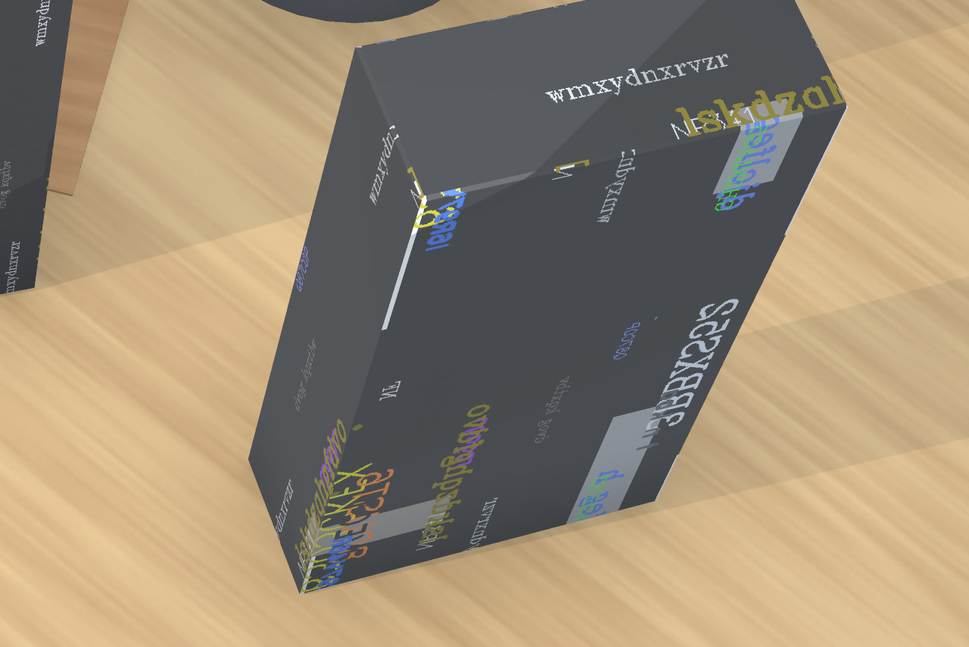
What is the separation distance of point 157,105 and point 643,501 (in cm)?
16.3

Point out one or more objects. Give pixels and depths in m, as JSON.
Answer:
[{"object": "box", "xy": [529, 270], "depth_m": 0.682}]

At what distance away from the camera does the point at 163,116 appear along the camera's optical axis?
0.848 metres

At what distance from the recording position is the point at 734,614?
0.803 m

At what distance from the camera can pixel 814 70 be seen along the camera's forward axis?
0.673 m

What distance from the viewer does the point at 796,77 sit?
26.43 inches

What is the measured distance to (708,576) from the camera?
0.808 m

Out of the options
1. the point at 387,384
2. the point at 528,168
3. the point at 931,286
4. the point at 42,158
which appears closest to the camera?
the point at 528,168

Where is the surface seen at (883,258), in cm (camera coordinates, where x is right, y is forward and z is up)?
(10.5, 86.7, 1.7)

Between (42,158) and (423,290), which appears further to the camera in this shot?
(42,158)

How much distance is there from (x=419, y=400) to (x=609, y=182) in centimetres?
8.1

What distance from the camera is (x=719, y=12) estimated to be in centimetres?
67.6

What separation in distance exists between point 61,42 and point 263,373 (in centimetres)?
12.3

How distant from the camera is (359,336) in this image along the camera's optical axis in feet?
2.278

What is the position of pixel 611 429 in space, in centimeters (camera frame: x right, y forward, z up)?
(3.0, 76.7, -2.5)

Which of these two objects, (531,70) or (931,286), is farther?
(931,286)

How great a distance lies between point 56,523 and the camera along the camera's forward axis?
782 millimetres

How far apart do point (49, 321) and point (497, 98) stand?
0.196m
